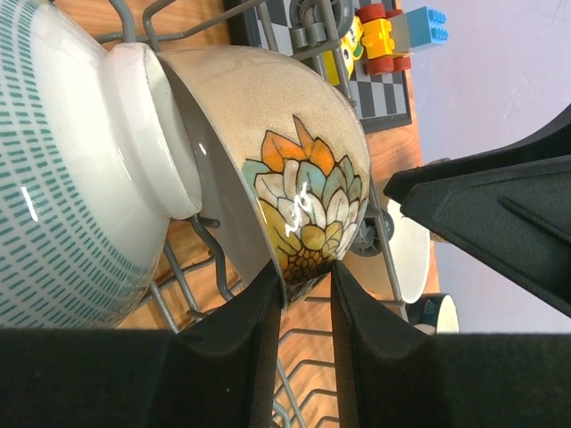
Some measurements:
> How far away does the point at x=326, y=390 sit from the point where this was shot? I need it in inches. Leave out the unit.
12.8
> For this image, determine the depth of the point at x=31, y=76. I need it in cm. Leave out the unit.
7.6
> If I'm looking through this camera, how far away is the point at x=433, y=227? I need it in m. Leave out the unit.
0.147
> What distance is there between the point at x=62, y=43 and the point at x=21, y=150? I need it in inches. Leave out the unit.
1.1
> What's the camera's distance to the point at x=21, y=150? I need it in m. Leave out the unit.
0.072
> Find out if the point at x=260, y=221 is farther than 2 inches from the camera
Yes
